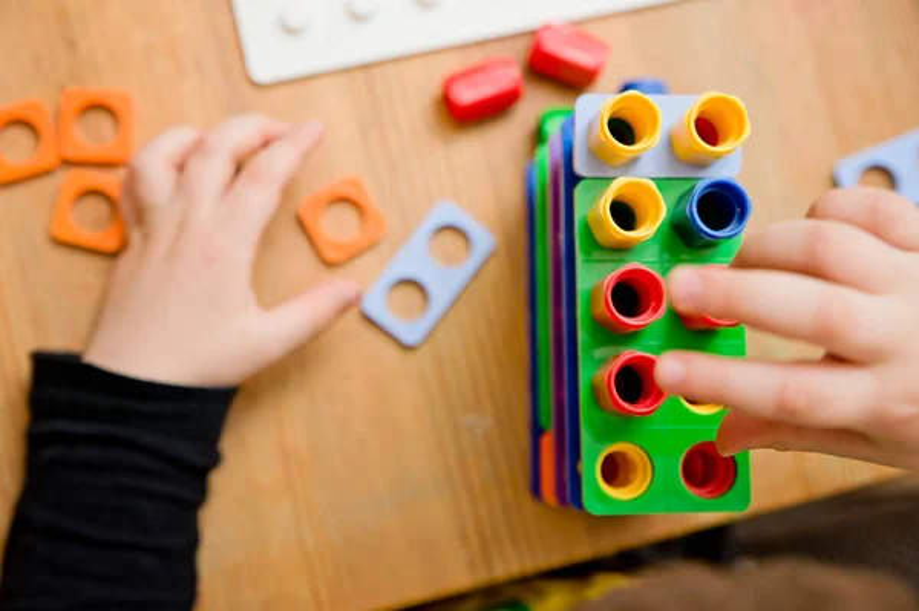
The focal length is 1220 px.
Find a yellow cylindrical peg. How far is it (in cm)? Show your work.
Location: (711, 129)
Endpoints: (676, 155), (743, 104)
Span in the image = sqrt((743 - 676)^2 + (155 - 104)^2) = 84 px
Real span ≈ 2.0 cm
Depth = focal length * real span / span in the image = 1220 * 2.0 / 84 = 29.0 cm
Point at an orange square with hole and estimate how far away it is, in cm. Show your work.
Location: (366, 221)
Endpoints: (310, 238), (376, 201)
Span in the image = sqrt((376 - 310)^2 + (238 - 201)^2) = 76 px
Real span ≈ 2.0 cm
Depth = focal length * real span / span in the image = 1220 * 2.0 / 76 = 32.1 cm
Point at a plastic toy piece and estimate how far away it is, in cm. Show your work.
Location: (650, 158)
Endpoints: (575, 132), (740, 161)
Span in the image = sqrt((740 - 575)^2 + (161 - 132)^2) = 168 px
Real span ≈ 4.0 cm
Depth = focal length * real span / span in the image = 1220 * 4.0 / 168 = 29.0 cm
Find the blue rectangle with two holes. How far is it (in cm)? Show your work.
Location: (428, 274)
Endpoints: (383, 330), (472, 218)
Span in the image = sqrt((472 - 383)^2 + (330 - 218)^2) = 143 px
Real span ≈ 3.9 cm
Depth = focal length * real span / span in the image = 1220 * 3.9 / 143 = 33.3 cm
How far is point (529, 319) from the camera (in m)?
0.33
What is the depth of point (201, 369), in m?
0.31
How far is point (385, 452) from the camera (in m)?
0.32
